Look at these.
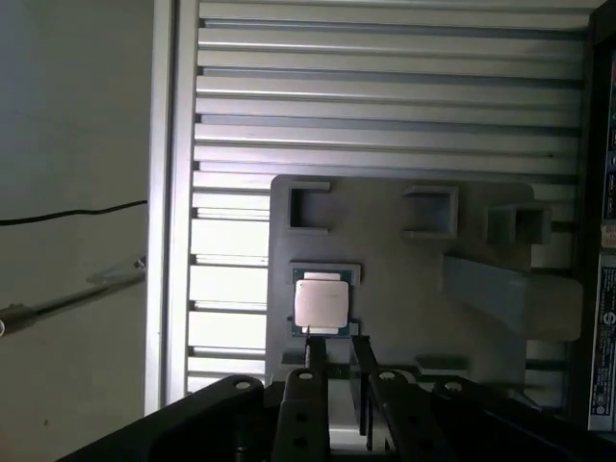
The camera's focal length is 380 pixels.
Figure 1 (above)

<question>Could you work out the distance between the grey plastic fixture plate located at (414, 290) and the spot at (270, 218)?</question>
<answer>Approximately 0.133 m.</answer>
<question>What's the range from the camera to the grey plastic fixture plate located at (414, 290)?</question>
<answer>Approximately 0.315 m.</answer>
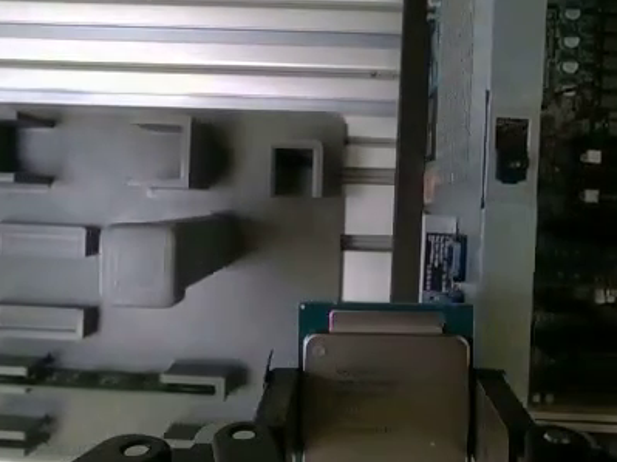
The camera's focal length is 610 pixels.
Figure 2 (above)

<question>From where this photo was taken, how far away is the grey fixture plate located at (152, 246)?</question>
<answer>Approximately 0.222 m.</answer>
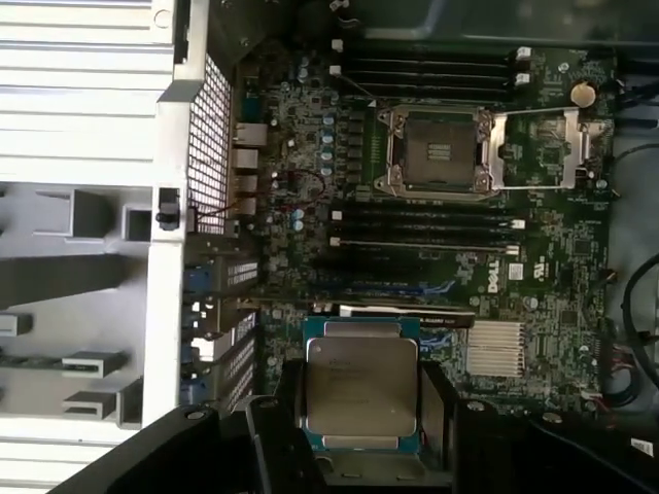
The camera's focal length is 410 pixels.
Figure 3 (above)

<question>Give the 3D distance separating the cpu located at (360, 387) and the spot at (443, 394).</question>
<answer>Approximately 0.039 m.</answer>
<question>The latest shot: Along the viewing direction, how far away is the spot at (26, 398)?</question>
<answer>Approximately 0.363 m.</answer>
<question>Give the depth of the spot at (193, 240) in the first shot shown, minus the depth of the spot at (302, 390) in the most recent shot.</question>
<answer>0.170 m.</answer>
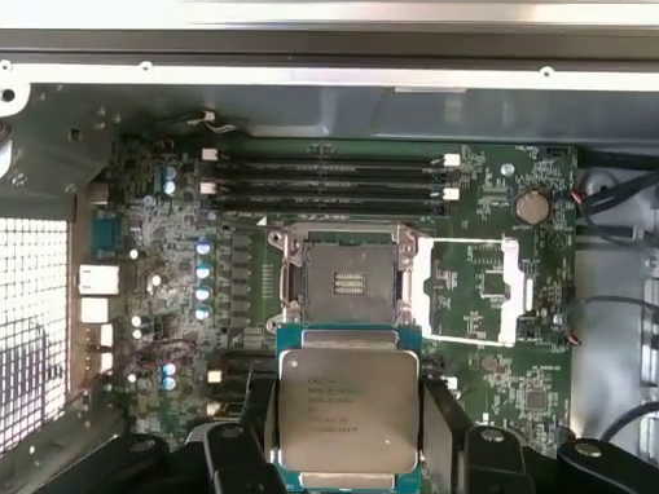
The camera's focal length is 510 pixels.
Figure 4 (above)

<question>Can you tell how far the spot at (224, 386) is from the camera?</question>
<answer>Approximately 0.314 m.</answer>
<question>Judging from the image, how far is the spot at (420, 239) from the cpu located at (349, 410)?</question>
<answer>Approximately 0.175 m.</answer>
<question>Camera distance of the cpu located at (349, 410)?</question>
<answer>Approximately 0.157 m.</answer>
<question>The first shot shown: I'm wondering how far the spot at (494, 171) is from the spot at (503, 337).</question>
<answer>Approximately 0.139 m.</answer>
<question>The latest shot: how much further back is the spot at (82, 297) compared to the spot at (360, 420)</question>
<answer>Approximately 0.138 m.</answer>
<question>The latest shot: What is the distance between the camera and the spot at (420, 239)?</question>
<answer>Approximately 0.316 m.</answer>
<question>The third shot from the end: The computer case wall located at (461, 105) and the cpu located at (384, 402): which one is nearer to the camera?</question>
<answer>The cpu.</answer>
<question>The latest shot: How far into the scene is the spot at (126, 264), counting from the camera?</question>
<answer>Approximately 0.308 m.</answer>
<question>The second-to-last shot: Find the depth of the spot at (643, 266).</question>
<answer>Approximately 0.333 m.</answer>
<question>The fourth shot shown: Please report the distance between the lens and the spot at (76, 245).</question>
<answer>Approximately 0.294 m.</answer>
